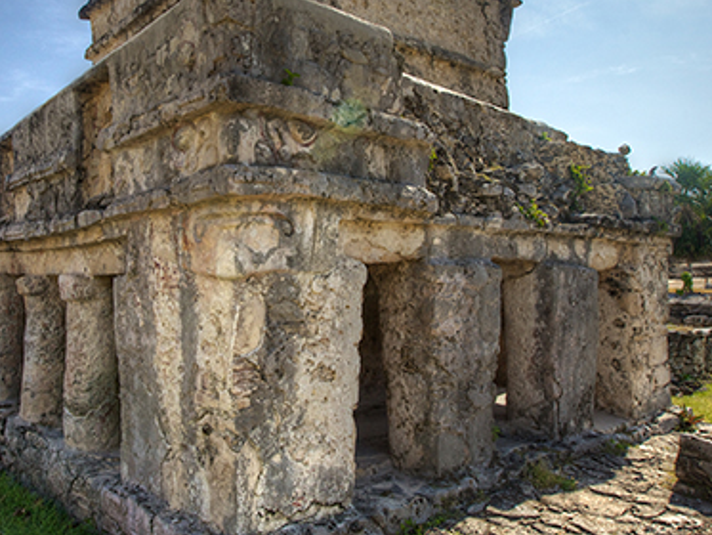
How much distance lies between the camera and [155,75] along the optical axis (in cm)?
317

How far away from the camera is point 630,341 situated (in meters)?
5.88

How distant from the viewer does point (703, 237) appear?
21.8m

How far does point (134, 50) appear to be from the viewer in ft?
11.0

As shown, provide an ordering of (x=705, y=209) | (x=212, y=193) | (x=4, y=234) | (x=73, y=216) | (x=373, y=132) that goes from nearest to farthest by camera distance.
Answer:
(x=212, y=193)
(x=373, y=132)
(x=73, y=216)
(x=4, y=234)
(x=705, y=209)

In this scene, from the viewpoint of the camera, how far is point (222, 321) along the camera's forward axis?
280 cm

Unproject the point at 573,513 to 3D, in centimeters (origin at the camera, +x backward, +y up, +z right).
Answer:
(-405, -150, 131)

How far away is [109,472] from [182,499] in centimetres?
101

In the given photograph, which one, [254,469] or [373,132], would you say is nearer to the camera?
[254,469]

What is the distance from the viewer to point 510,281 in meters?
5.01

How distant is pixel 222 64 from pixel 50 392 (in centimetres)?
337

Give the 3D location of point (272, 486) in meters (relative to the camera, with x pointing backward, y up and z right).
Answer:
(-2.88, -1.02, -0.40)

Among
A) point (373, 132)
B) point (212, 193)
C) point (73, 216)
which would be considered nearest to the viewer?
point (212, 193)

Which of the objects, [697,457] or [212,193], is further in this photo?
[697,457]

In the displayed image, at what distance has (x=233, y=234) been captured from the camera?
2.75m

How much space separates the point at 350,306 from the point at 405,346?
832mm

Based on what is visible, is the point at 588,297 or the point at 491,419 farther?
the point at 588,297

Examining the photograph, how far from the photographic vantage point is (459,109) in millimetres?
4410

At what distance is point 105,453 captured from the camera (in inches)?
164

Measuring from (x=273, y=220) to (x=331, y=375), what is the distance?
86cm

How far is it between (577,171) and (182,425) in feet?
13.4

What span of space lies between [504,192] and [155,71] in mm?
2587

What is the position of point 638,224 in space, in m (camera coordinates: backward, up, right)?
(-5.84, 0.40, 2.51)
